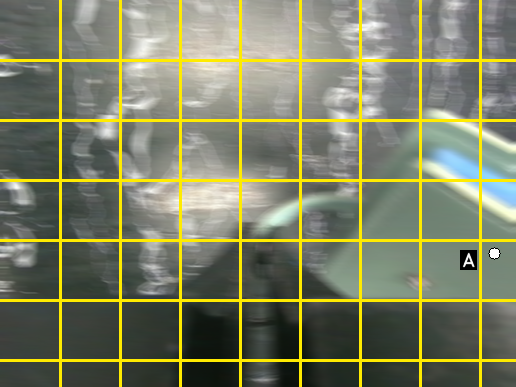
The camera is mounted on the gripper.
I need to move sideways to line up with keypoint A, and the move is 6.0 centimeters right.
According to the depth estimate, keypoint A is 9.0 centimeters from the camera.
